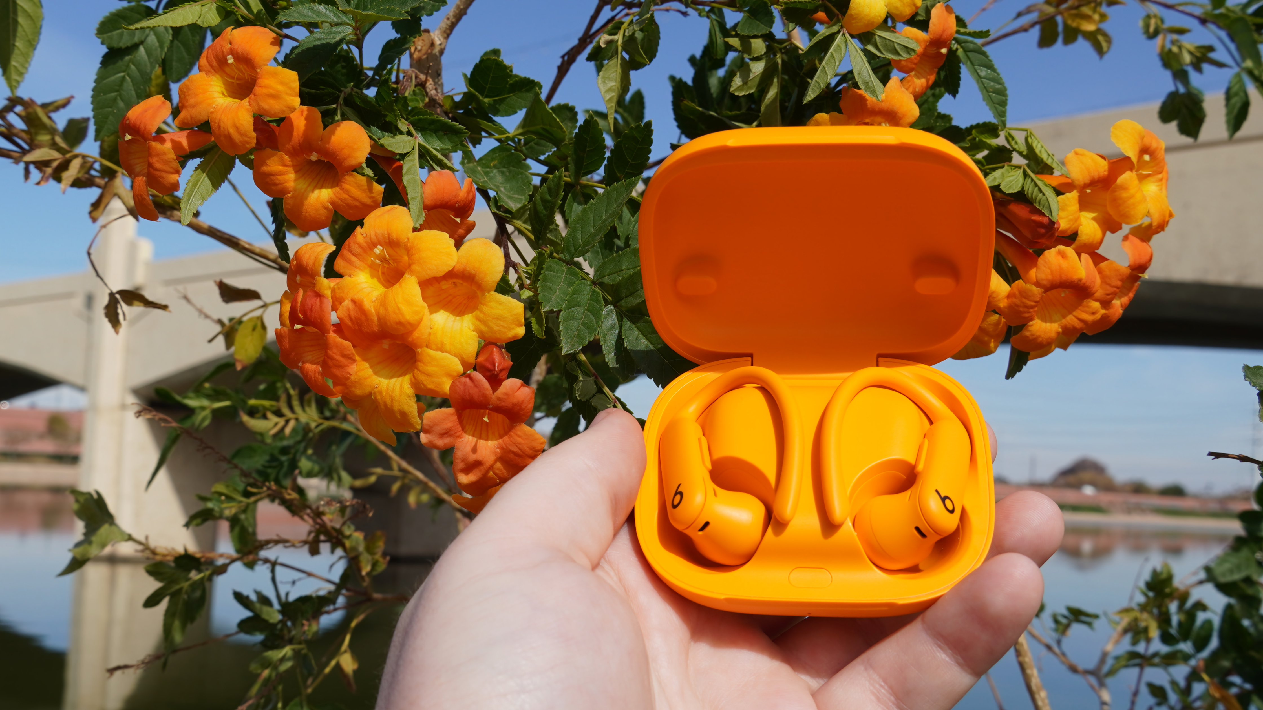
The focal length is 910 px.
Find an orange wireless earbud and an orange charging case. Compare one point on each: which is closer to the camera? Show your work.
Orange wireless earbud: pixel (712, 503), depth: about 19.7 cm
Orange charging case: pixel (817, 320), depth: about 22.3 cm
Comparison: 19.7 < 22.3
Closer to the camera: orange wireless earbud
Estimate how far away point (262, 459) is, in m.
0.283
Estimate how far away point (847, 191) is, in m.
0.196
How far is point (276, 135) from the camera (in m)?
0.162
